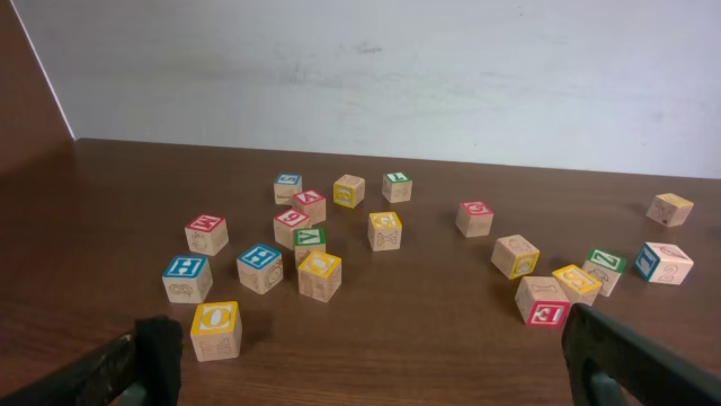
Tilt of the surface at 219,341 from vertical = 1 degree
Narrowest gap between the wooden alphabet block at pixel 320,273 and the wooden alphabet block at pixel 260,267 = 2.3cm
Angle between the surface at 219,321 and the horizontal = 1 degree
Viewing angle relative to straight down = 60 degrees
